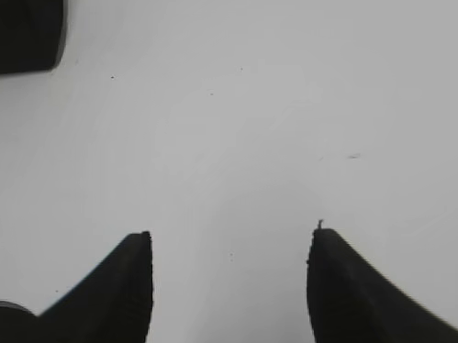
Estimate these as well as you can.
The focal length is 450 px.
Q1. How far past the fingertips, in the pointing direction, is the black bag located at (x=1, y=16) (mm)? A rough figure will do. Answer in JSON.
A1. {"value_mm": 314}

Q2. Which way is the black bag located at (x=1, y=16) from the fingertips, left or right, and how far (mm)? A rough figure will do. Answer in JSON. Positive means right.
A2. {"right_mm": -191}

